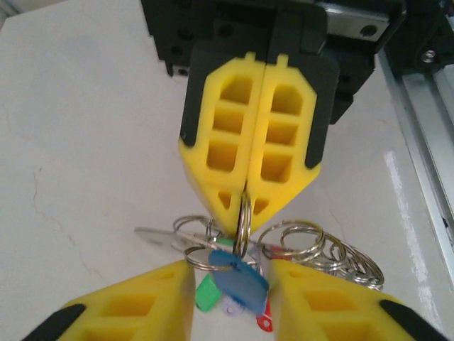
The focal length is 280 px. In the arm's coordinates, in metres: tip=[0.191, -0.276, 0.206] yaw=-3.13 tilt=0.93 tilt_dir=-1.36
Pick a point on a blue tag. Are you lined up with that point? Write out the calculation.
Blue tag: at (242, 283)
Going straight down, the gripper lands at: (234, 274)
Offset right in the picture ≈ 0.002 m
Offset up in the picture ≈ -0.002 m
Picture right, in the arm's axes = (cos(yaw), sin(yaw)) = (cos(-3.13), sin(-3.13)) = (-1.000, -0.012)
Picture up, in the arm's axes = (-sin(yaw), cos(yaw)) = (0.012, -1.000)
Move = offset right × picture right + offset up × picture up = 0.002 × (-1.000, -0.012) + (-0.002) × (0.012, -1.000) = (-0.002, 0.002) m
Target = tip + move = (0.191, -0.276) + (-0.002, 0.002) = (0.189, -0.274) m
Distance to move = √((-0.002)² + 0.002²) = 0.003 m
Lined up (within 0.02 m)? 0.003 < 0.02, so yes
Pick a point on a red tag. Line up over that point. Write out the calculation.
Red tag: at (264, 321)
Going straight down, the gripper lands at: (234, 274)
Offset right in the picture ≈ -0.021 m (measured parallel to the ground, though from here the point appears right of the landing spot)
Offset up in the picture ≈ -0.022 m
Picture right, in the arm's axes = (cos(yaw), sin(yaw)) = (cos(-3.13), sin(-3.13)) = (-1.000, -0.012)
Picture up, in the arm's axes = (-sin(yaw), cos(yaw)) = (0.012, -1.000)
Move = offset right × picture right + offset up × picture up = -0.021 × (-1.000, -0.012) + (-0.022) × (0.012, -1.000) = (0.021, 0.022) m
Target = tip + move = (0.191, -0.276) + (0.021, 0.022) = (0.212, -0.254) m
Distance to move = √(0.021² + 0.022²) = 0.030 m
Lined up before moving (within 0.02 m)? 0.030 ≥ 0.02, so no
